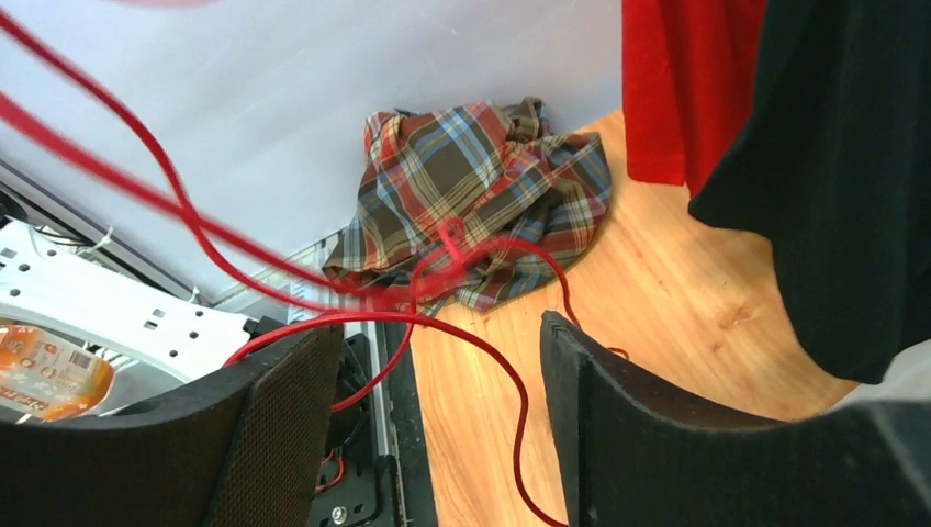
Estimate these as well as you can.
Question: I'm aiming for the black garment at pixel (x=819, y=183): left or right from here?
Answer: right

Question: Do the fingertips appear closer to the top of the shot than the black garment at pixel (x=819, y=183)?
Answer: no

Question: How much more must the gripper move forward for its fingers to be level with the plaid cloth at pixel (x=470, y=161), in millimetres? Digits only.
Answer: 294

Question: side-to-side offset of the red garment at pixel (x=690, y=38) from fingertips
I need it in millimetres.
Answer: right: 131

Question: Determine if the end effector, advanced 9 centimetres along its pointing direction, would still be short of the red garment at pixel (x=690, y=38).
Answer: yes

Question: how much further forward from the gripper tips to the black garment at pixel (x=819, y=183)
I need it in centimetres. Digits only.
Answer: 6

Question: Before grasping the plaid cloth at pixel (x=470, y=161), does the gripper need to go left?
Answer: no

